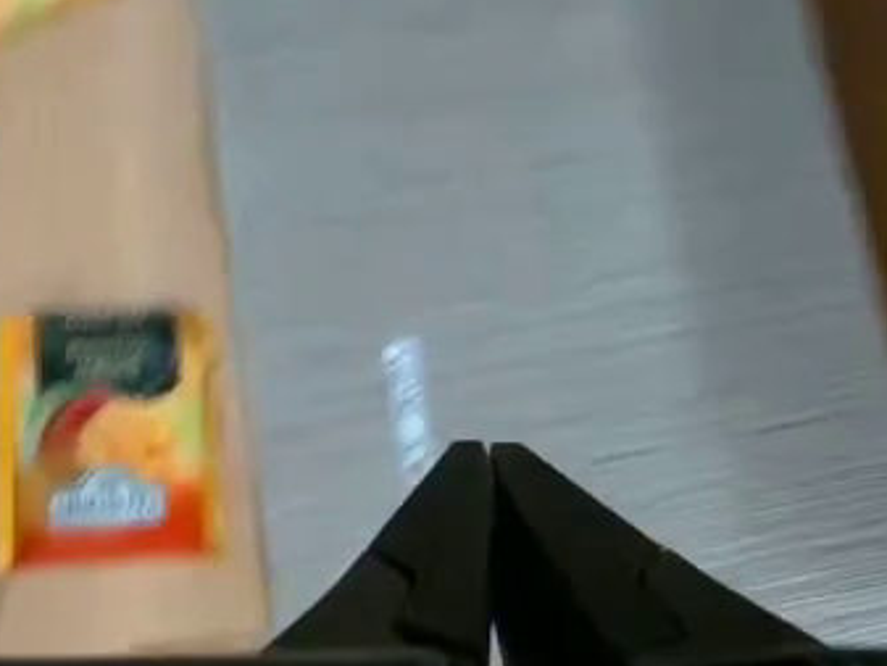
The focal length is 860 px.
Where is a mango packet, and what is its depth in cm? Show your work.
Position in the image: (106, 469)
Edge pixels: (100, 315), (107, 563)
Span in the image = sqrt((107 - 100)^2 + (563 - 315)^2) = 248 px
Actual span: about 7.4 cm
Depth = focal length * actual span / span in the image = 860 * 7.4 / 248 = 25.7 cm
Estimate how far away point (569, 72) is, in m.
0.294
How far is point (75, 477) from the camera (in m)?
0.251
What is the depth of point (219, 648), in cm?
25.0
